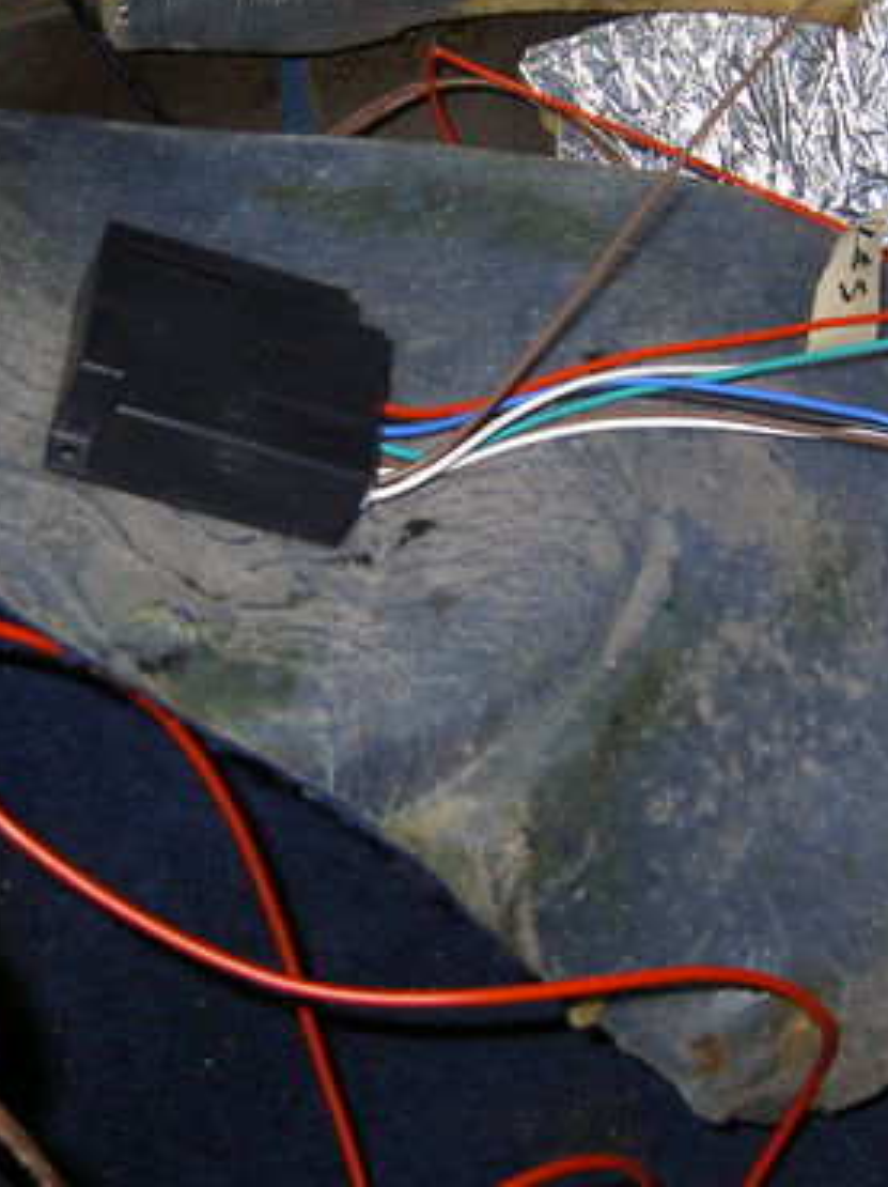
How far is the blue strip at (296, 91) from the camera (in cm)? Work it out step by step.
Endpoints: (291, 58), (300, 133)
Physical size ≈ 2.2 cm
Size in pixels = sqrt((300 - 291)^2 + (133 - 58)^2) = 76 px
Focal length ≈ 2250 px
Depth = focal length * physical size / size in pixels = 2250 * 2.2 / 76 = 65.1 cm
